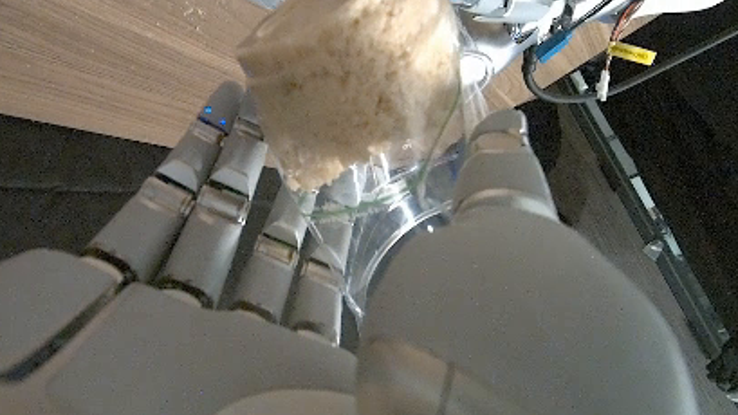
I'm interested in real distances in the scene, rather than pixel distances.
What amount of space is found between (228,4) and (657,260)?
197.9cm

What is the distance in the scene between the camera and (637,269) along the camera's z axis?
74.32 inches

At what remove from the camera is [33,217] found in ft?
1.260

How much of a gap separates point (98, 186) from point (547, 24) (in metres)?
0.496

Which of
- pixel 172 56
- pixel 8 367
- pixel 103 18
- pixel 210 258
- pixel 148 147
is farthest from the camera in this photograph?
pixel 148 147

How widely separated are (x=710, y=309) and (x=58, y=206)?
7.041ft

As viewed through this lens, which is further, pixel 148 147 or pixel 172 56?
pixel 148 147

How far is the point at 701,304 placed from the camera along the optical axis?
177.8 centimetres

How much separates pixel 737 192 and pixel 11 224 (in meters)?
2.136

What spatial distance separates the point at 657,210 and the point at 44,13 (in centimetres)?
211.7

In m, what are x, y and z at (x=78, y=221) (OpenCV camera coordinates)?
(-0.342, 0.015, 0.419)

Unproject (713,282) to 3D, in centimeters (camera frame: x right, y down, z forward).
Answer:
(127.5, 26.8, 178.0)

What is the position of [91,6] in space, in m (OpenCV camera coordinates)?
(-0.261, -0.175, 0.340)

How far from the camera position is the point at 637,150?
1.919 metres

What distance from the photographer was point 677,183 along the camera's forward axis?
184.9 centimetres

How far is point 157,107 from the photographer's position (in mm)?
485

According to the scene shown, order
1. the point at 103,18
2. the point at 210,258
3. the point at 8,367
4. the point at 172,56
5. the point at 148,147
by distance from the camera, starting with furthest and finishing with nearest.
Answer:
the point at 148,147 → the point at 172,56 → the point at 103,18 → the point at 210,258 → the point at 8,367

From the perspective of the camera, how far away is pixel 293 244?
4.86 inches

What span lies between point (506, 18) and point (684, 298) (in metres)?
1.936

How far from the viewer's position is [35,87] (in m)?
0.383

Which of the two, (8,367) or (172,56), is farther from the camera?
(172,56)

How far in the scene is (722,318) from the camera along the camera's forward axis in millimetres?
1755
